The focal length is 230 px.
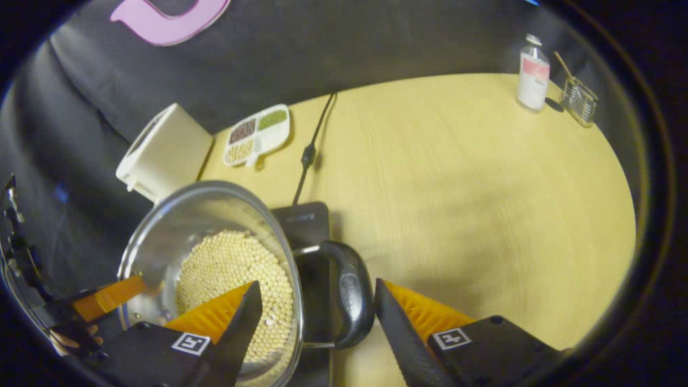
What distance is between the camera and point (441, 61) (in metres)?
0.365

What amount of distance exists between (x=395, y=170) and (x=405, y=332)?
0.818 ft

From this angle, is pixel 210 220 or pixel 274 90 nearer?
pixel 210 220

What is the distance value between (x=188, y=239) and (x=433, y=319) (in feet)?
0.890

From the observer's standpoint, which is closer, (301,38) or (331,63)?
(301,38)

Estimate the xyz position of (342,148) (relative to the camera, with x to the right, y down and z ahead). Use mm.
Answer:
(-1, -83, 355)

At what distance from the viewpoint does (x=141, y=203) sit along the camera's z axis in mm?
445

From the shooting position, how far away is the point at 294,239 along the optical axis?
0.726 ft

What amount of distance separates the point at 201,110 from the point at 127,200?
387 mm

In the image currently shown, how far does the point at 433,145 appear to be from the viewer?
1.019 ft

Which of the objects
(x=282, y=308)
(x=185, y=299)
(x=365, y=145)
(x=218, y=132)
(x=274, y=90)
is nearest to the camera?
(x=282, y=308)

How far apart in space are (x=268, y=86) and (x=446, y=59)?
389 mm

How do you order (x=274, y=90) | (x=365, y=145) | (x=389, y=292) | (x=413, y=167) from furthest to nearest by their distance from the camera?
(x=274, y=90), (x=365, y=145), (x=413, y=167), (x=389, y=292)

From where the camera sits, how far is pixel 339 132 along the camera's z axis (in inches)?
14.96

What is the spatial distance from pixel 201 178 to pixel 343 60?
1.365 ft

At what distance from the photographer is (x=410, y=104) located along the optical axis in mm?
374

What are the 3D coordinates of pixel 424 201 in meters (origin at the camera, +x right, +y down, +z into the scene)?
(0.103, 0.010, 0.269)

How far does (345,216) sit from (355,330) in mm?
194

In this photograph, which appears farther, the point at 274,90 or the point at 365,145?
the point at 274,90

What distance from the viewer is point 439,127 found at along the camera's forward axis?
325 millimetres

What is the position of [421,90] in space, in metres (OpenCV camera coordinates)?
(0.166, -0.237, 0.390)

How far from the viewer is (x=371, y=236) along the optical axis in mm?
263

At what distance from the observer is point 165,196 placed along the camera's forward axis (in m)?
0.344
